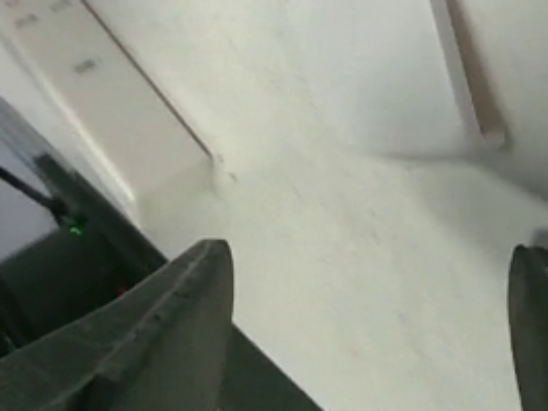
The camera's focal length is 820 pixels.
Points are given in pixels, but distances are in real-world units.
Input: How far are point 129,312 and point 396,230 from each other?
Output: about 90 millimetres
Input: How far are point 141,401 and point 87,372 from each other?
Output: about 11 millimetres
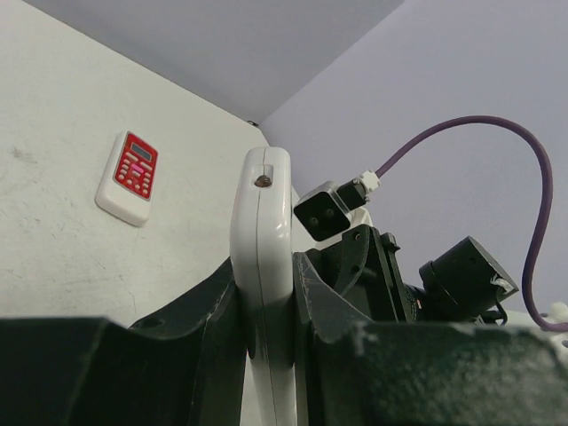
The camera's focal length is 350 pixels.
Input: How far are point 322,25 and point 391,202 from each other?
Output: about 415 millimetres
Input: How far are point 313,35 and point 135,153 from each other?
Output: about 540 millimetres
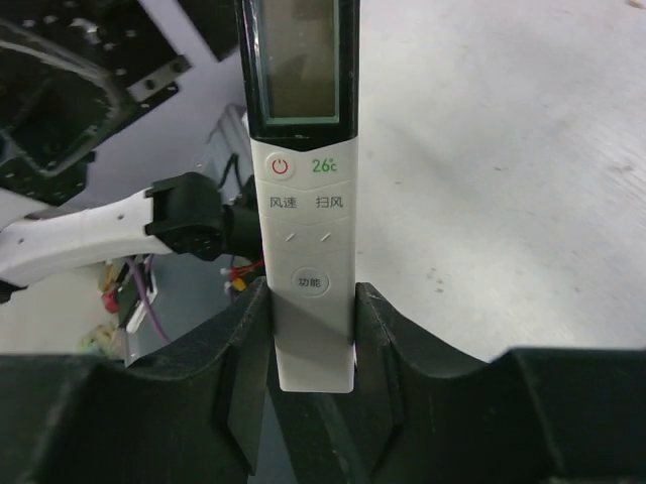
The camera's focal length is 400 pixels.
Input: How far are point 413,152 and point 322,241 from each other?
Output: about 283 millimetres
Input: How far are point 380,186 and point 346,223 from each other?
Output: about 292 millimetres
